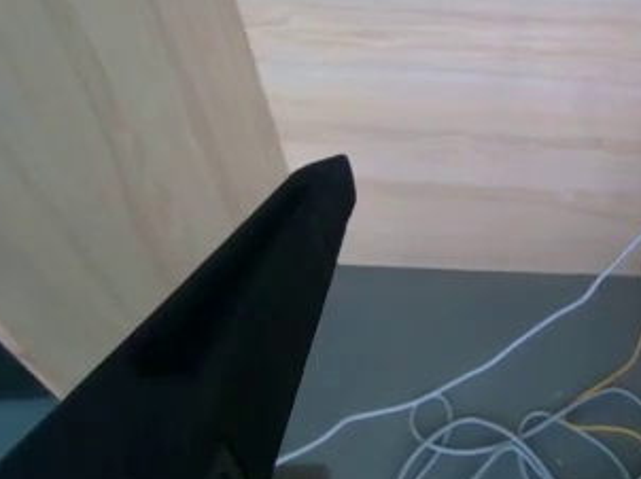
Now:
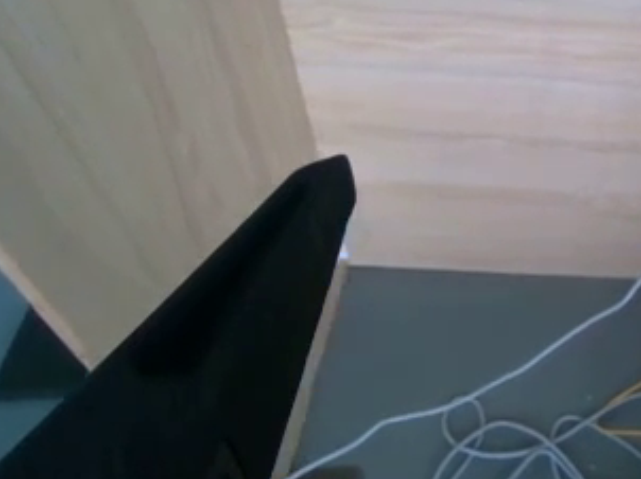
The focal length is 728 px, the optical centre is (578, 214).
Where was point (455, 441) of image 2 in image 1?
[422, 438]
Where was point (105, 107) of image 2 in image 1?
[37, 104]
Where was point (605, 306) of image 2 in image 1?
[569, 301]
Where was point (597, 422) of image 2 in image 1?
[565, 418]
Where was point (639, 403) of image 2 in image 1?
[608, 399]
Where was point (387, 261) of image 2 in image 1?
[349, 259]
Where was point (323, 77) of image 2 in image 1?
[284, 75]
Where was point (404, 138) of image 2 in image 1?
[368, 136]
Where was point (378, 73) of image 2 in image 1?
[338, 71]
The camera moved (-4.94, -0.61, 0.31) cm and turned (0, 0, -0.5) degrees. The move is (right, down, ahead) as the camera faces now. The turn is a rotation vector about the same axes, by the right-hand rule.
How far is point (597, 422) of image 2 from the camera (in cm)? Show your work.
In image 1: (565, 418)
Lens distortion: small
Corrected for the turn = (565, 418) rotated by (0, 0, 0.5) degrees = (563, 418)
Shift in x = 563 − 597 = -34 px
Pixels from centre = 563 − 578 = -15 px
Depth = (focal length × move right − pixels from centre × move ahead) / shift = (728 × (-4.94) − (-15) × 0.31) / (-34) = (-3596.32 − (-4.65)) / (-34) = -3591.67 / (-34) = 105.6 cm
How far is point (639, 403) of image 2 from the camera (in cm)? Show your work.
In image 1: (608, 399)
Lens distortion: small
Corrected for the turn = (608, 399) rotated by (0, 0, 0.5) degrees = (606, 399)
Shift in x = 606 − 639 = -33 px
Pixels from centre = 606 − 578 = 28 px
Depth = (focal length × move right − pixels from centre × move ahead) / shift = (728 × (-4.94) − 28 × 0.31) / (-33) = (-3596.32 − 8.68) / (-33) = -3605 / (-33) = 109.2 cm
